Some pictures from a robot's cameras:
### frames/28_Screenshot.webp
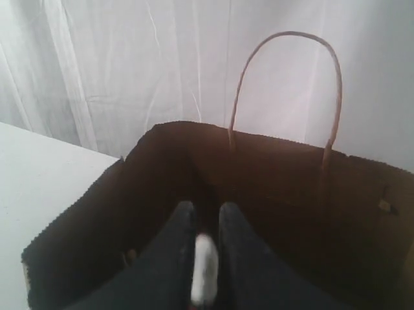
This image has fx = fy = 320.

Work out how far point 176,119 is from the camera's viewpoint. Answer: Maybe 700 millimetres.
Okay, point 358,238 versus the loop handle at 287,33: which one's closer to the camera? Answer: Point 358,238, it seems.
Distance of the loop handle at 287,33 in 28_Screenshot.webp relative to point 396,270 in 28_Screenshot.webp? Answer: Roughly 376 millimetres in a straight line.
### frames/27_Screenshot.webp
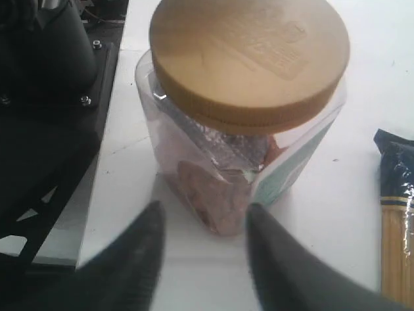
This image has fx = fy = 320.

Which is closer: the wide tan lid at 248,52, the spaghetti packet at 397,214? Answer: Pretty sure it's the wide tan lid.
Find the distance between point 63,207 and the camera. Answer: Somewhere near 285 millimetres.
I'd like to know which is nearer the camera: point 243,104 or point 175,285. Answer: Point 243,104 is closer.
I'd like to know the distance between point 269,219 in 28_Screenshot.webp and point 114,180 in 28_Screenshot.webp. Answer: Approximately 142 millimetres.
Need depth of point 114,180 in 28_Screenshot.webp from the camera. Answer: The depth is 209 millimetres.
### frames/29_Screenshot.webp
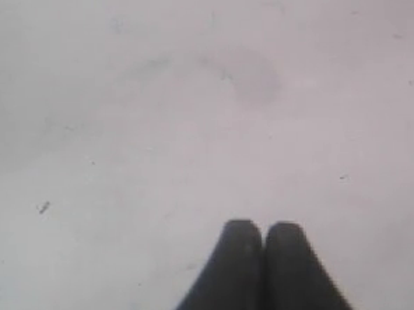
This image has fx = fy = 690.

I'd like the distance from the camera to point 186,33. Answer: The depth is 425 millimetres.
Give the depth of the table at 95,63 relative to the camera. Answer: It's about 420 millimetres away.
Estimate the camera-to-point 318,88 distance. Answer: 368 millimetres, roughly.
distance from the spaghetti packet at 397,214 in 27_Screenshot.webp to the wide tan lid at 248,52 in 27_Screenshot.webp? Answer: Around 193 millimetres, point to point.
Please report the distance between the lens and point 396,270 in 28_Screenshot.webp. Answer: The camera is 230 millimetres from point 396,270 in 28_Screenshot.webp.
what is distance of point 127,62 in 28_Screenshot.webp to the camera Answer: Close to 687 millimetres.
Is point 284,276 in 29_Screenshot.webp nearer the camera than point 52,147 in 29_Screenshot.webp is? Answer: Yes
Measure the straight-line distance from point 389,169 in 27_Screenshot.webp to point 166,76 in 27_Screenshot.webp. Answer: Roughly 223 millimetres.
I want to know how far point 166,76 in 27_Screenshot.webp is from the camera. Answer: Depth: 139 millimetres.
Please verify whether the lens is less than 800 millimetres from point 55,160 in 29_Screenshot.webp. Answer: Yes
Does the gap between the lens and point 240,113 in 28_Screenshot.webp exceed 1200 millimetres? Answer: No
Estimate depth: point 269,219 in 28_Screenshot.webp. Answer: Somewhere near 280 millimetres.
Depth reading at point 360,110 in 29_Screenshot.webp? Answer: Somewhere near 351 millimetres.
